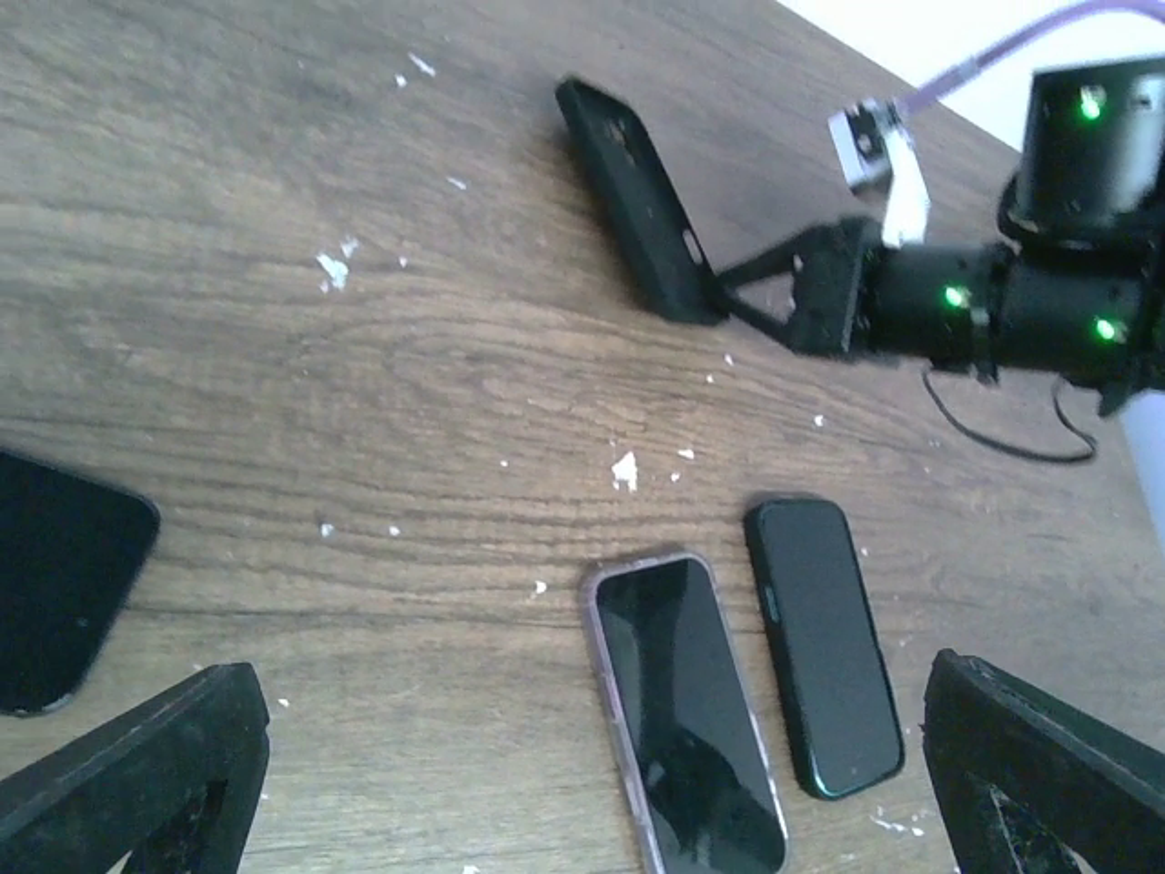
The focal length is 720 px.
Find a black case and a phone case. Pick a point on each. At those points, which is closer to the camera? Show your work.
Black case: pixel (880, 736), depth: about 37.7 cm
Phone case: pixel (625, 754), depth: about 29.8 cm
Depths: 29.8 < 37.7
Answer: phone case
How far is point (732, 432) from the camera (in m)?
0.406
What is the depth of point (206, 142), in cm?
29.4
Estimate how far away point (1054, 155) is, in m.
0.272
